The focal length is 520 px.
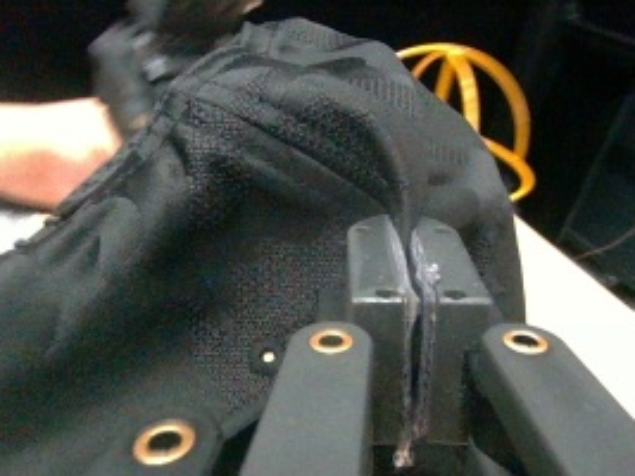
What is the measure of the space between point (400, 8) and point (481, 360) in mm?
1387

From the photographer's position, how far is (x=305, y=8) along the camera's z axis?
4.082 ft

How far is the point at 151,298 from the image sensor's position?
133 millimetres

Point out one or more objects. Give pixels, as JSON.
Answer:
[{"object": "black mesh bag", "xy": [200, 251]}]

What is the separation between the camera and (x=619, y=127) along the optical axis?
1.454 meters

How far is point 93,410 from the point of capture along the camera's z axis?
131 mm

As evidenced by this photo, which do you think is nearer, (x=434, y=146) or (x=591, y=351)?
(x=434, y=146)

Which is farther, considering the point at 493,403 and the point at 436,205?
the point at 436,205

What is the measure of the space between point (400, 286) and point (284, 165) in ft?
0.180

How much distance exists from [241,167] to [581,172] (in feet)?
5.335

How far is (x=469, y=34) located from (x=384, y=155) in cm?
144.7

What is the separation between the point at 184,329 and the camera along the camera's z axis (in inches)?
5.38

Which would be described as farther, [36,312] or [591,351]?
[591,351]

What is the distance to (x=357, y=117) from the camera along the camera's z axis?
0.123m

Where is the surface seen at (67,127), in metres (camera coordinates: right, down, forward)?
(-0.154, -0.068, 0.327)

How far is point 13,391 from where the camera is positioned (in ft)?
0.410

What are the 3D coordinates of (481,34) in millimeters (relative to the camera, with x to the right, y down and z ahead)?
(459, -569, 1415)

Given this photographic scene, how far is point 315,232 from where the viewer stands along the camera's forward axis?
0.134 meters
